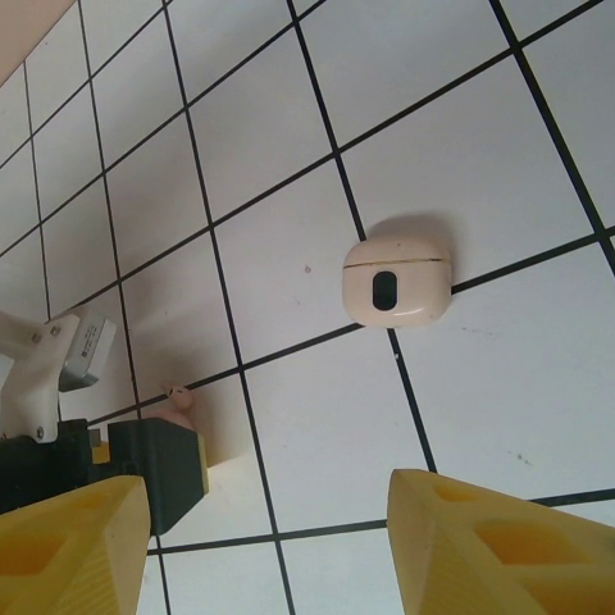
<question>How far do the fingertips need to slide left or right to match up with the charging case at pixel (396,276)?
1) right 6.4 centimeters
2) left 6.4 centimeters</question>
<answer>1</answer>
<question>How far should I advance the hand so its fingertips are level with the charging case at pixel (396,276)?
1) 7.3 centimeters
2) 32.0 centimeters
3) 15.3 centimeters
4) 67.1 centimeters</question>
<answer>3</answer>
